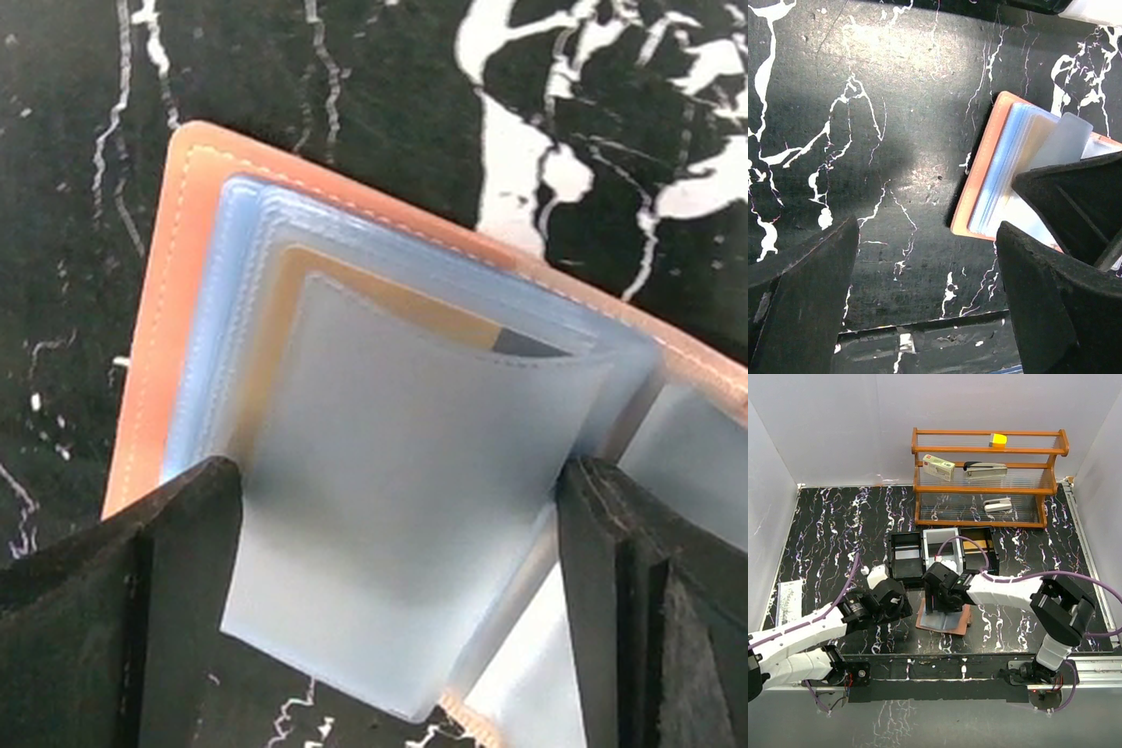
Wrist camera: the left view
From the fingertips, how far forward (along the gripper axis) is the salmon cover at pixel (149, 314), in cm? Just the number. 3.0
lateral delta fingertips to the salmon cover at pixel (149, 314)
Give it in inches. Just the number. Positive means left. 1.9
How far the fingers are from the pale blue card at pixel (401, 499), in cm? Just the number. 0.6
